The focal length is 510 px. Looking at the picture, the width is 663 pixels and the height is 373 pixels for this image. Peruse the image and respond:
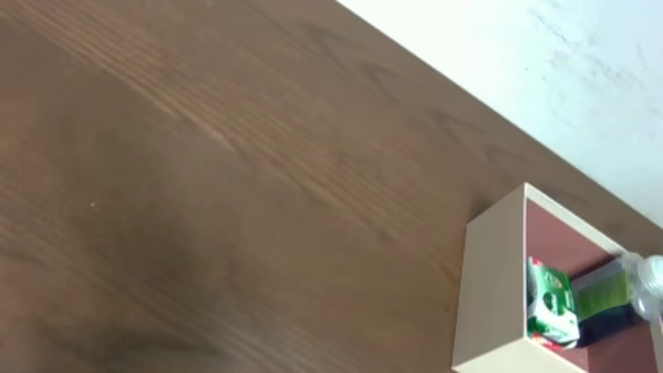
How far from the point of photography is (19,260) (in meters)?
0.34

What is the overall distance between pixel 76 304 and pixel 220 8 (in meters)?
0.38

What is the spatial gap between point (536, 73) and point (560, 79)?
0.109 feet

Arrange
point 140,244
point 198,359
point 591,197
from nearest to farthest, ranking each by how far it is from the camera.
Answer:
point 198,359
point 140,244
point 591,197

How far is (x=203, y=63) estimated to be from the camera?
0.53 m

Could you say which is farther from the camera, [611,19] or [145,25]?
[611,19]

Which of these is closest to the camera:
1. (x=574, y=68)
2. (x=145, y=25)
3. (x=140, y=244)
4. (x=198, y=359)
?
(x=198, y=359)

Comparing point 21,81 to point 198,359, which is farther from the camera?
point 21,81

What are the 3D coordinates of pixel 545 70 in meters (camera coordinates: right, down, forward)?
(0.295, -0.159, 0.714)

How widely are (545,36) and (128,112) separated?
21.04 inches

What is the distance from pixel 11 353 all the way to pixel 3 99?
0.20 metres

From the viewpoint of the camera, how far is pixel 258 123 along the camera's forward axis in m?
0.52

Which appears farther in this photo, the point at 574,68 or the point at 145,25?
the point at 574,68

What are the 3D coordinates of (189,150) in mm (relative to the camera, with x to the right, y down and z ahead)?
(-127, -32, 457)

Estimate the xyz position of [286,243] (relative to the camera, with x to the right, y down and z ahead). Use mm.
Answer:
(-40, 51, 454)

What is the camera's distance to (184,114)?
477mm

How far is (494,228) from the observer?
1.753 feet

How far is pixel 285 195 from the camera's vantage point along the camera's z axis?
48.3 cm

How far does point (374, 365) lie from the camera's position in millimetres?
428

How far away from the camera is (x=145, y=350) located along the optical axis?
1.129ft

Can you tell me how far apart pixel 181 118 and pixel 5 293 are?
213 millimetres

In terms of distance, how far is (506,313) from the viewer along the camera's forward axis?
0.44 meters

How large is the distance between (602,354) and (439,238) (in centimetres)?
22.4
